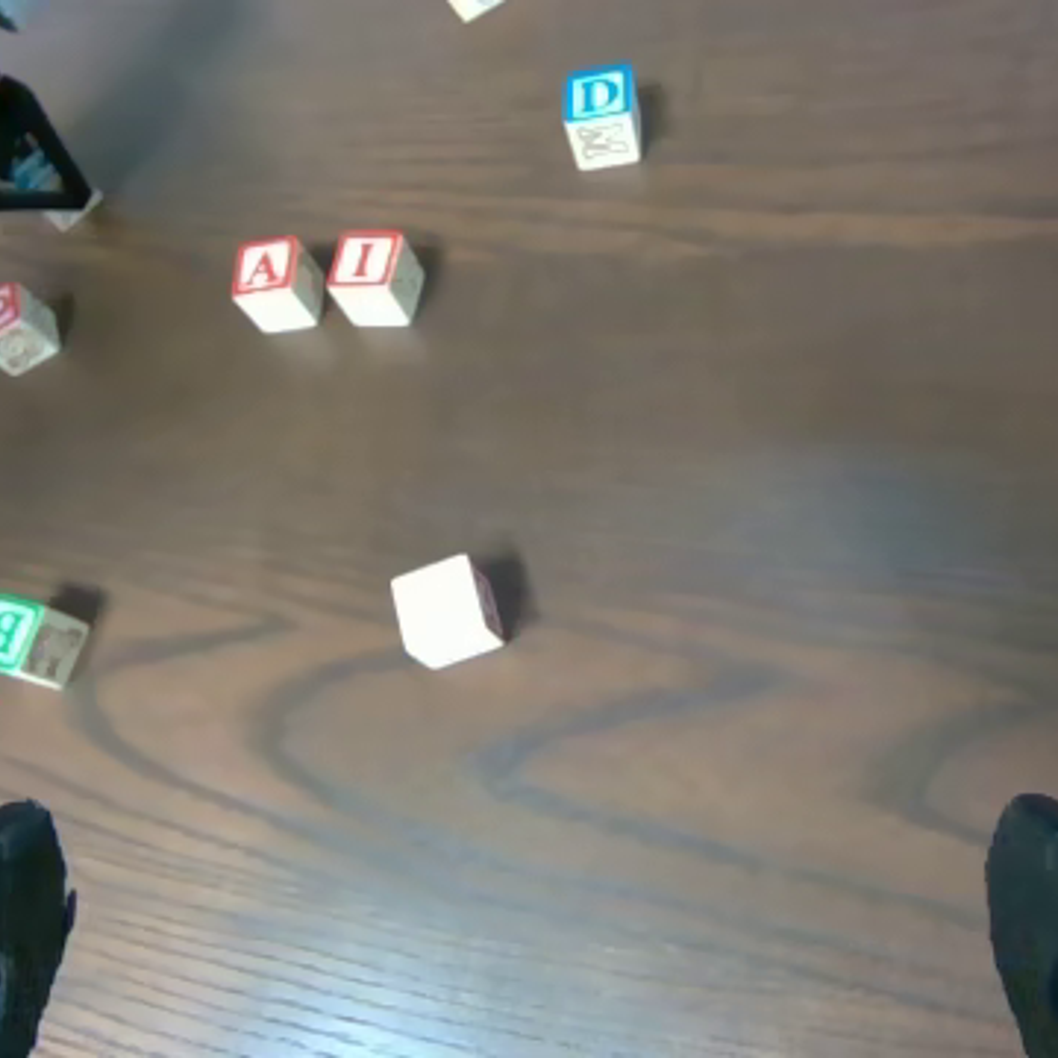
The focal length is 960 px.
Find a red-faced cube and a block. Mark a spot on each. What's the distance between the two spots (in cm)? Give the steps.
Red-faced cube: pixel (7, 318), depth ≈ 47.1 cm
Block: pixel (445, 598), depth ≈ 34.8 cm
Difference across the image ≈ 26.1 cm
Depth difference = 47.1 - 34.8 = 12.3 cm
Straight-line distance = √(difference across the image² + depth difference²) = √(26.1² + 12.3²) = 28.9 cm
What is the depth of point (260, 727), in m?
0.38
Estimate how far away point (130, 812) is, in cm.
38.4
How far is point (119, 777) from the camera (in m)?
0.39
